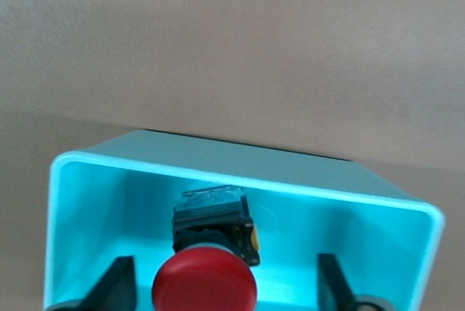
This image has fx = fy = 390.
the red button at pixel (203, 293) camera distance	14.6 cm
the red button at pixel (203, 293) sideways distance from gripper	left by 0.8 cm
